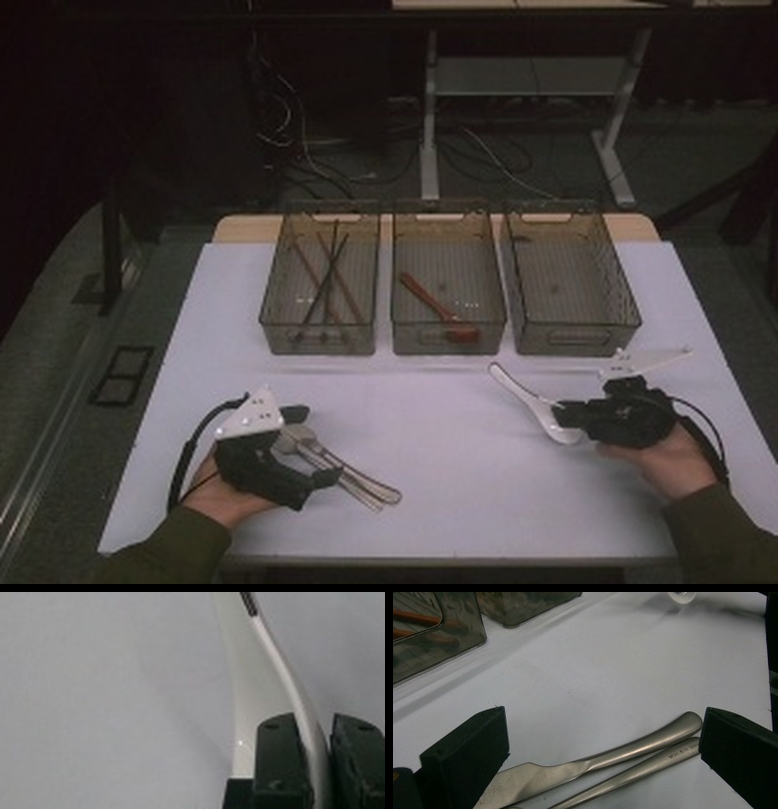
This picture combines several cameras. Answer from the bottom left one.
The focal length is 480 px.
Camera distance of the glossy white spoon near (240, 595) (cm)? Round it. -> Approximately 11 cm.
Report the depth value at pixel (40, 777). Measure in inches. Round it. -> Approximately 7 in.
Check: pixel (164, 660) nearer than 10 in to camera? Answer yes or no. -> Yes.
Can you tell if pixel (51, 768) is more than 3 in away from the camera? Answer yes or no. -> Yes.
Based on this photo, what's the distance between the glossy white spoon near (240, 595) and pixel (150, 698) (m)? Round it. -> Approximately 0.07 m.
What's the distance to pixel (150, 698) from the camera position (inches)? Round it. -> Approximately 7 in.
